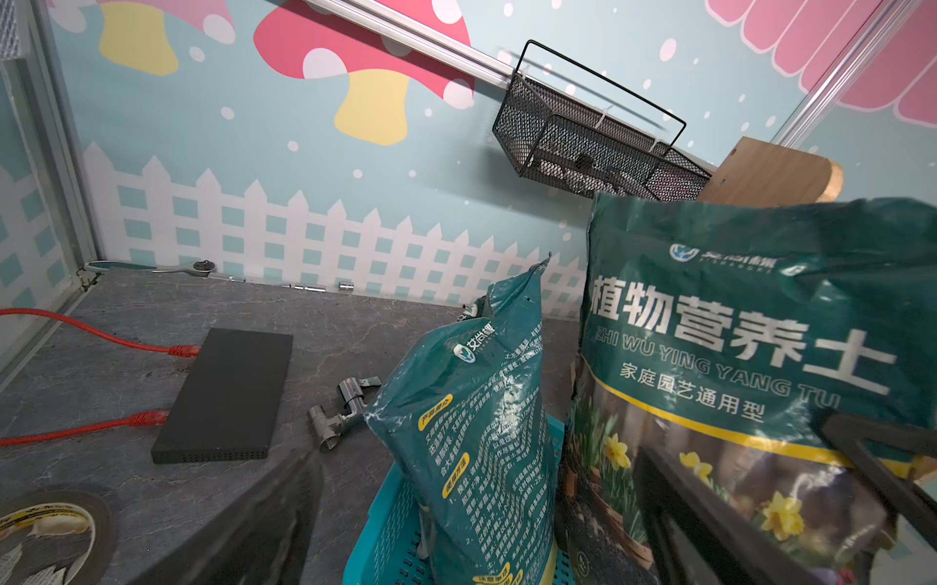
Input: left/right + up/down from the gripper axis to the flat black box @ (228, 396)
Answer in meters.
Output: Left by 0.285m, then down by 0.195m
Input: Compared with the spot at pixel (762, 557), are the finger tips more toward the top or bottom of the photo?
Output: Top
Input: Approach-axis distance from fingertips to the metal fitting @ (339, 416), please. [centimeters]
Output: 24.3cm
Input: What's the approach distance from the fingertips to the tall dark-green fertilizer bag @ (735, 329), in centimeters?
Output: 12.0cm
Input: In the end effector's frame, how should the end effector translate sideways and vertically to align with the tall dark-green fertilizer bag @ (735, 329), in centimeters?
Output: Right by 17.6cm, then down by 3.6cm
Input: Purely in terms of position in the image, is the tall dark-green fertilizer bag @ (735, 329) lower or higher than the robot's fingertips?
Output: Higher
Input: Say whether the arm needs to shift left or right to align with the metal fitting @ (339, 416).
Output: Left
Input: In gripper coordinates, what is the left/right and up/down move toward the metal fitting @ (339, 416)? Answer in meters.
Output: Left by 0.170m, then down by 0.246m
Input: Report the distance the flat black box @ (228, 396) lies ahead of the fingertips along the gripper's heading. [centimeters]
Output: 22.5cm
